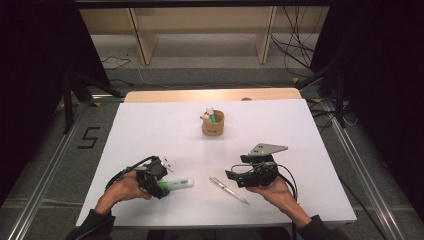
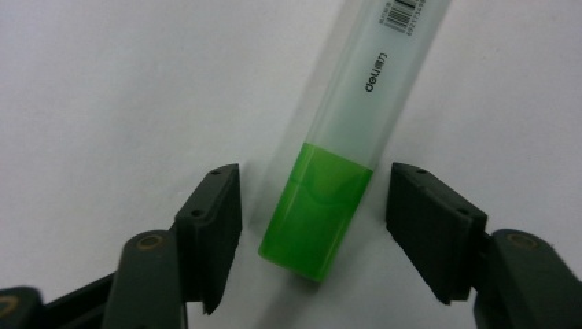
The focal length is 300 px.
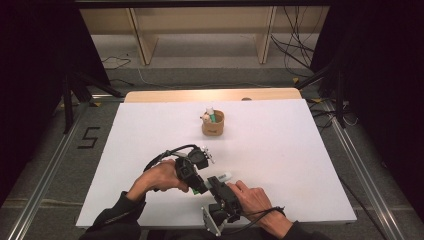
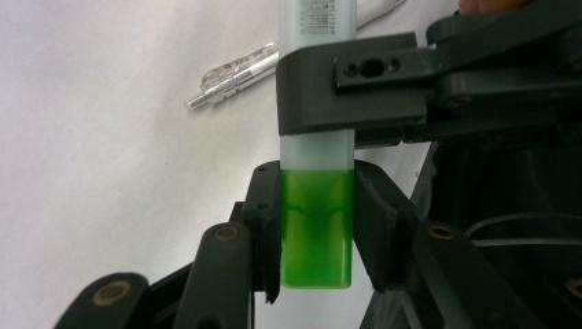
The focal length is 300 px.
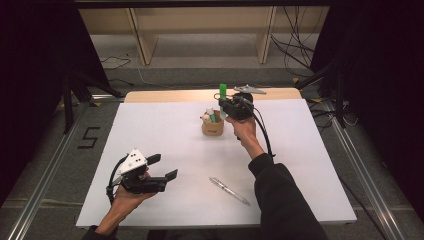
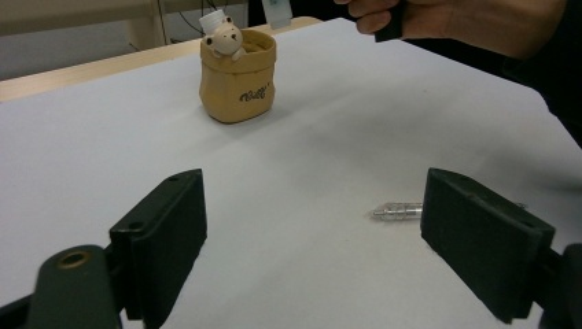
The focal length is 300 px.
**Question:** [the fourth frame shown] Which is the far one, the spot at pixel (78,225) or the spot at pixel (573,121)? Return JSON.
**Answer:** {"result": "spot at pixel (78,225)"}

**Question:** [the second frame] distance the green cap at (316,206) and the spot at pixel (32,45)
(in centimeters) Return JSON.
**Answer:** {"result_cm": 12.2}

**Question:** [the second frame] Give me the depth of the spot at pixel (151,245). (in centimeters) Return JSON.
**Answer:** {"result_cm": 6.1}

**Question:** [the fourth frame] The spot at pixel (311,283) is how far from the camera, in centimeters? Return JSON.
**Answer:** {"result_cm": 8.3}

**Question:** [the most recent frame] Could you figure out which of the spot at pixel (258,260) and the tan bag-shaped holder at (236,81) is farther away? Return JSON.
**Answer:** {"result": "tan bag-shaped holder at (236,81)"}

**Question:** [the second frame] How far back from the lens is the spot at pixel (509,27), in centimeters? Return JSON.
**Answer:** {"result_cm": 10.3}

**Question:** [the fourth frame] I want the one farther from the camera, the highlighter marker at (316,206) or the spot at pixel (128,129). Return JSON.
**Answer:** {"result": "spot at pixel (128,129)"}

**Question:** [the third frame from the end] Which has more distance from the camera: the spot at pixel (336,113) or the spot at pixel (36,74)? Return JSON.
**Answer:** {"result": "spot at pixel (36,74)"}

